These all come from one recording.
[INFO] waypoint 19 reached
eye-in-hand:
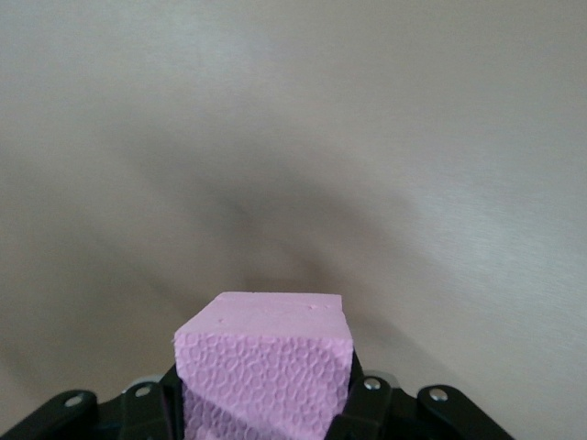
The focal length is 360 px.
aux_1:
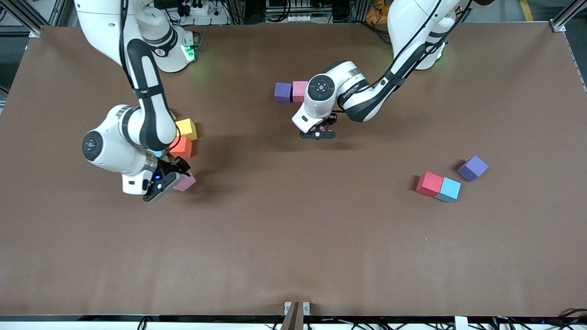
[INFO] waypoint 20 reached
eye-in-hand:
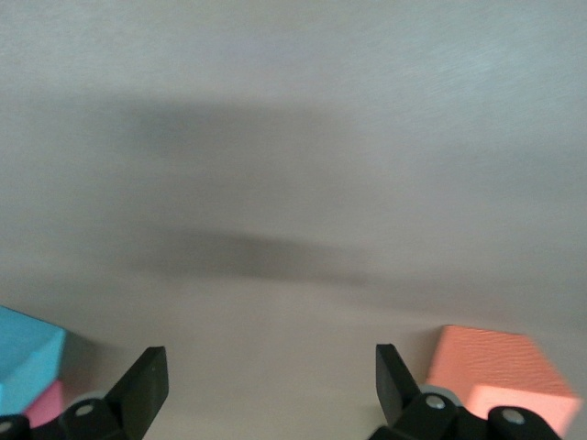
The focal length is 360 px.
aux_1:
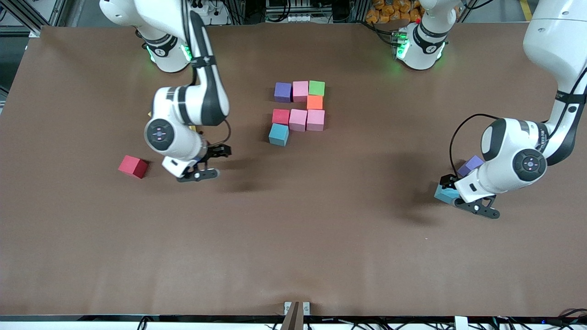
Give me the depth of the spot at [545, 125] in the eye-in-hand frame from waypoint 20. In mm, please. ~213 mm
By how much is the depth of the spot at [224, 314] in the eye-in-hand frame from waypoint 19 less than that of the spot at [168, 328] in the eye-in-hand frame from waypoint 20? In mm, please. 154 mm
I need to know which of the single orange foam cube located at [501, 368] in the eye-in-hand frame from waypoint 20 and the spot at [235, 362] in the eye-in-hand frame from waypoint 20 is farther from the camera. The spot at [235, 362] in the eye-in-hand frame from waypoint 20
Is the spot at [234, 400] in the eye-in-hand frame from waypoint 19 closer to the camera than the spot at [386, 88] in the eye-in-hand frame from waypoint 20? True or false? True
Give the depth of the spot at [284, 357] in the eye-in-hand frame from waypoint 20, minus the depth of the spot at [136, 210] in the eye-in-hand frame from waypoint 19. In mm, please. 38 mm
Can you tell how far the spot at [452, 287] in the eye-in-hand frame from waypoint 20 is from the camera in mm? ~255 mm
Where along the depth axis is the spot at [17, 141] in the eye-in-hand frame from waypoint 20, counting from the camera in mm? ~244 mm
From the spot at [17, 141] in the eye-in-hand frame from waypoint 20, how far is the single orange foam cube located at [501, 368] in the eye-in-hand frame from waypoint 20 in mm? ~361 mm
